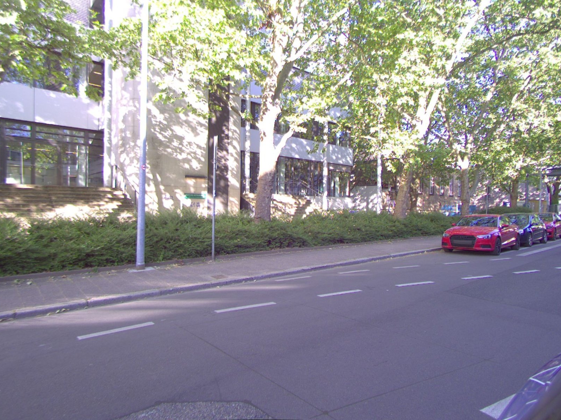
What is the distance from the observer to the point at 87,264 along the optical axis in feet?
24.4

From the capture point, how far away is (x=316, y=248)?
12.0m

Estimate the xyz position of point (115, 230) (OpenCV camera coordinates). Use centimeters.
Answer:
(-411, 49, 844)

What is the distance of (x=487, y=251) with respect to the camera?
13.3 m

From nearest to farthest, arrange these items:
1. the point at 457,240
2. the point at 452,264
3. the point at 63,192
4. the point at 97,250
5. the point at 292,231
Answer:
the point at 97,250 < the point at 452,264 < the point at 292,231 < the point at 457,240 < the point at 63,192

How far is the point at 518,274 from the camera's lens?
844 cm

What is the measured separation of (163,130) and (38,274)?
11.2m

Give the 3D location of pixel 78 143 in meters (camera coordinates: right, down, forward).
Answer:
(-11.13, -3.52, 18.50)

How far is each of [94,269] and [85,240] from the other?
0.81 m

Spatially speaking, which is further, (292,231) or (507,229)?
(507,229)

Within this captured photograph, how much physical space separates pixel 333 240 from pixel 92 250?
8.30 metres

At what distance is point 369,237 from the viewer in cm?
1441

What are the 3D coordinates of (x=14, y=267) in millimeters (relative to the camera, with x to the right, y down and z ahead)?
(-5123, 1069, 6455)

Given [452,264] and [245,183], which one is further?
[245,183]

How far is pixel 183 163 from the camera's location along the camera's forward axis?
17364mm

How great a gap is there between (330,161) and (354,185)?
35.2 feet

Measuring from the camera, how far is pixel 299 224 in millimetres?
13910

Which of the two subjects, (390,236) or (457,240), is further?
(390,236)

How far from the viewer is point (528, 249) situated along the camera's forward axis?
13811 millimetres

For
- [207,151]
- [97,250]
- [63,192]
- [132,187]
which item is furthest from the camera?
[207,151]

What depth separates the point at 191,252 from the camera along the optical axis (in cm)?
898

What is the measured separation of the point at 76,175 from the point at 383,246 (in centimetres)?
1693

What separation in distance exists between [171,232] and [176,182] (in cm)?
859
